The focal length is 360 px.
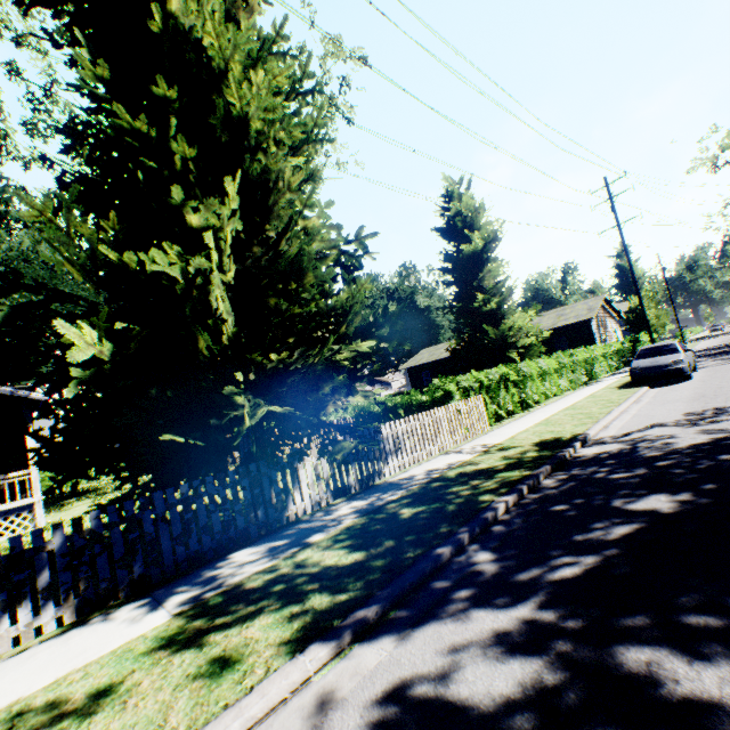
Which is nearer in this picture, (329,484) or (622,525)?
(622,525)

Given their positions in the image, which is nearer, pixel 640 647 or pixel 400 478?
pixel 640 647

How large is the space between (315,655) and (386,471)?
5.91 meters

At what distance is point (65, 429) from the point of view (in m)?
5.83

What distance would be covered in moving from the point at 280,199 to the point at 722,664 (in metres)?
8.00

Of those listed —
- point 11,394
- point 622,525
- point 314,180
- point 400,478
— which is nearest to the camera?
point 622,525

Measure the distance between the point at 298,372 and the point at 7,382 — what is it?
112 feet

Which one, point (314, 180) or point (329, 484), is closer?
point (329, 484)

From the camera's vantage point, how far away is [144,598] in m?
4.72

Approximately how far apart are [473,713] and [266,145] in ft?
26.4

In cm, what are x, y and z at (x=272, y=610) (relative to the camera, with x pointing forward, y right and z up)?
(372, -95, -251)

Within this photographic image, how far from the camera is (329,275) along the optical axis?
5.38 m

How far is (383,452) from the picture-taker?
29.0ft

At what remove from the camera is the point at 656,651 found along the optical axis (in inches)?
93.8

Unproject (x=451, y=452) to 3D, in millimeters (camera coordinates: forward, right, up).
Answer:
(9891, 2334, -2364)

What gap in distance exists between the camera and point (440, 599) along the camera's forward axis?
3.49 metres

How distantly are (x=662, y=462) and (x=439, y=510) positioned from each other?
12.2 feet

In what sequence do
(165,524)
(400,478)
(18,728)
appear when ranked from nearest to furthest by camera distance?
1. (18,728)
2. (165,524)
3. (400,478)

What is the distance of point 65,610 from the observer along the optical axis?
4.54 meters

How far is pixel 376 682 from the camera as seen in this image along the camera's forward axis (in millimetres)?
2646

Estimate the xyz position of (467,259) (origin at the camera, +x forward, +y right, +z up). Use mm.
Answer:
(31859, 8911, 9209)

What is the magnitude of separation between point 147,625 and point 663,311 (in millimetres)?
57388

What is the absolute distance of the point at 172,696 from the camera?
2791 mm
